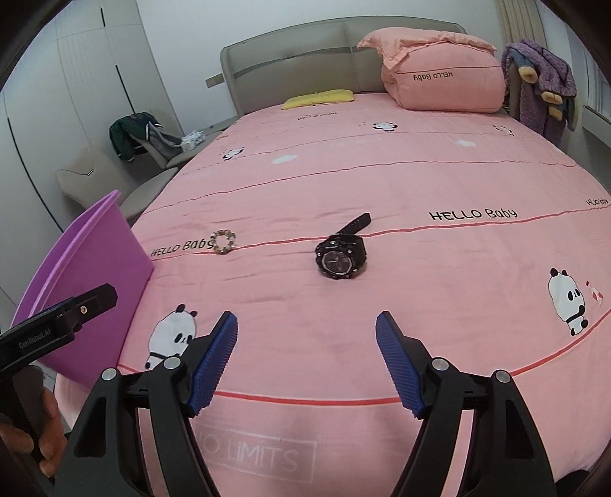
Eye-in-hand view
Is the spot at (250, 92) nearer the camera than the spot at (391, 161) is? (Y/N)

N

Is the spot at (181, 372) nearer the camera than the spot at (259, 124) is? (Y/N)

Y

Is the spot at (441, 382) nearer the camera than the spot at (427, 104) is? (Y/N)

Y

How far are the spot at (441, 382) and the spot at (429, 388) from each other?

Between the spot at (441, 382) and the spot at (429, 388), the distance is 0.5 cm.

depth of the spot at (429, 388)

The image puts the spot at (429, 388) at a depth of 6.4 cm.

